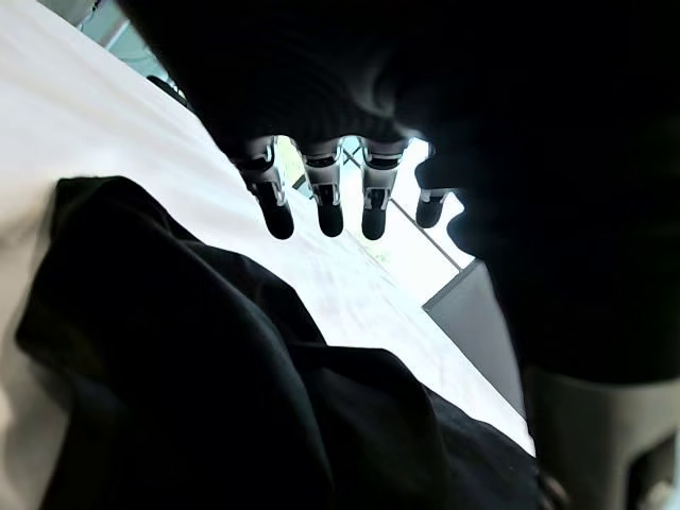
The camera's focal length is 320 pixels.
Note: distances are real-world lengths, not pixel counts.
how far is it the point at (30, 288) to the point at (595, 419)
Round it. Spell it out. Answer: Seventeen centimetres.
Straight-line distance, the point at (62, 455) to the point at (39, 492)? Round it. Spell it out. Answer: One centimetre.
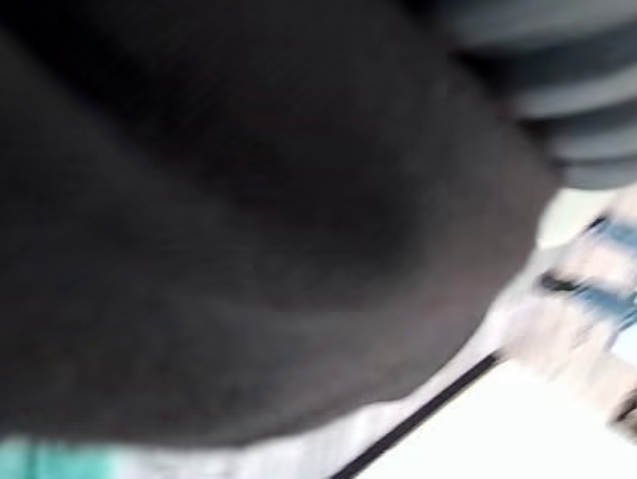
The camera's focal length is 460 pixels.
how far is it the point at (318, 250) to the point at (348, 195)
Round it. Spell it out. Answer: One centimetre.
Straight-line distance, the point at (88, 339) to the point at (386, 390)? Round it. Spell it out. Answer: Five centimetres.
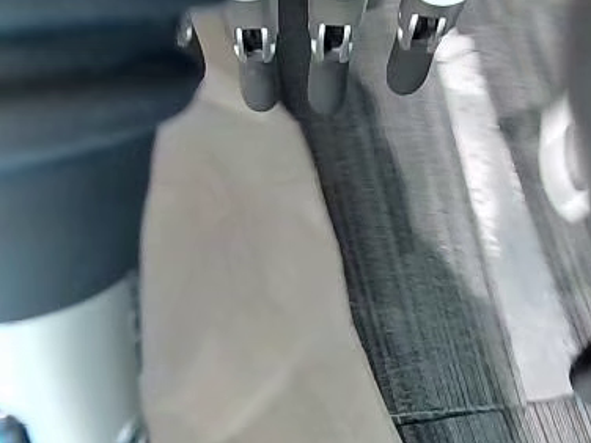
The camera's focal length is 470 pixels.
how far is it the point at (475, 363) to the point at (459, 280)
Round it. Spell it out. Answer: Ten centimetres.
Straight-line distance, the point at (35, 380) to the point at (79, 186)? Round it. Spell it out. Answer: Three centimetres.
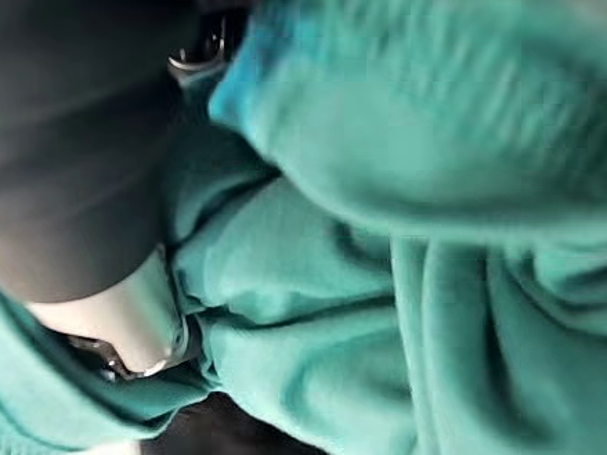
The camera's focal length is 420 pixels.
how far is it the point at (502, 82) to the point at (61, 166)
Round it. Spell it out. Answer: Nine centimetres.
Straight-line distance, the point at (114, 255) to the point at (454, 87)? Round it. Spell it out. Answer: Eight centimetres.
